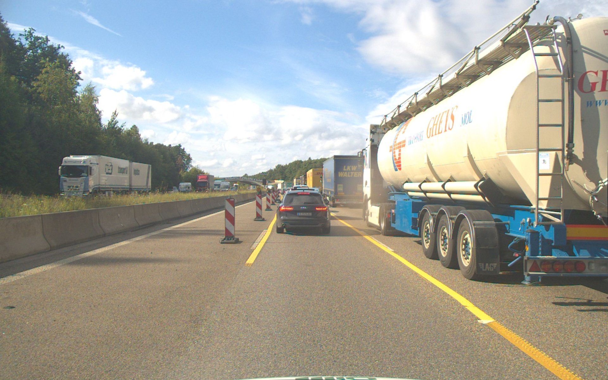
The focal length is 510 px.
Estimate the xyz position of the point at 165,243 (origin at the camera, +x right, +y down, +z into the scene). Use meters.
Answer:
(-3.89, 1.47, 13.85)

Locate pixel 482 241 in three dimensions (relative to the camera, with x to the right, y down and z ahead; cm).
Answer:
(275, 83, 811)

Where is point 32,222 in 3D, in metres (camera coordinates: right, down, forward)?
(-6.31, 0.77, 11.68)

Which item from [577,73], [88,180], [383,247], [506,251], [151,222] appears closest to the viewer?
[577,73]

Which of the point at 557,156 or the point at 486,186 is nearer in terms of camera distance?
the point at 557,156

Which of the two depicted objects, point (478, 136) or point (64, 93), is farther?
point (64, 93)

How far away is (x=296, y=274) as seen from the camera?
29.8 feet

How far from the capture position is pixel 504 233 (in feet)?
26.9

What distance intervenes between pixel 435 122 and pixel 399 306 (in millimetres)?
5262

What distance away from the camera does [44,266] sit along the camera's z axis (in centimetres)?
970

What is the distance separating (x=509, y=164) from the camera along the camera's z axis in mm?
7596

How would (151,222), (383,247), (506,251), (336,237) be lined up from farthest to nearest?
(151,222), (336,237), (383,247), (506,251)

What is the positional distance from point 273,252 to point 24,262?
5279mm

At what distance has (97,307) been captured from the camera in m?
6.50

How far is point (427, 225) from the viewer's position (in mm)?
11763

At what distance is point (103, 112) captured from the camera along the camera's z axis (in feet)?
228

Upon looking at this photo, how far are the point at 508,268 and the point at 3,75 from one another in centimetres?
5608

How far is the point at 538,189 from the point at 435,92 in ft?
16.3

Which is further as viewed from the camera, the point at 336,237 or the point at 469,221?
the point at 336,237

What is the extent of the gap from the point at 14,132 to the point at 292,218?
46.1 metres

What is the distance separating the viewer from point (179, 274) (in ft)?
29.7

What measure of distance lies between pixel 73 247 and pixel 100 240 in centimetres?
164

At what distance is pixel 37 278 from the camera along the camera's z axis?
336 inches
